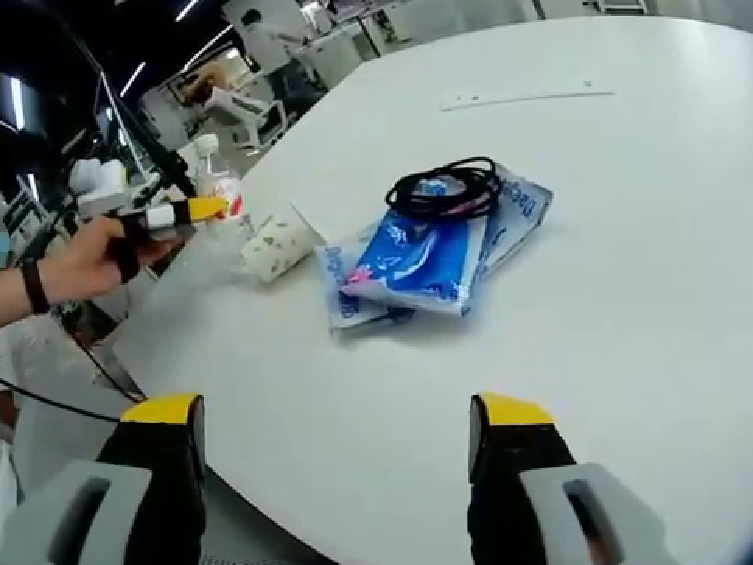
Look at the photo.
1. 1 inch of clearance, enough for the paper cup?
no
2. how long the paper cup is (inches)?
3.2 inches
